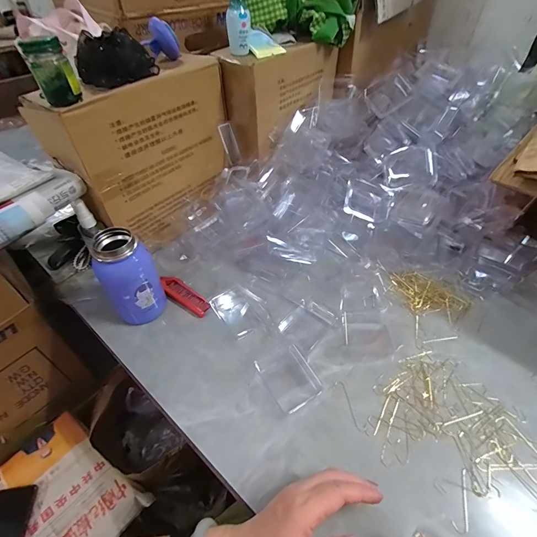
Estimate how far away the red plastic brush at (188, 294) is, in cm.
51.1
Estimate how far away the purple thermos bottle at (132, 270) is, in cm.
45.0
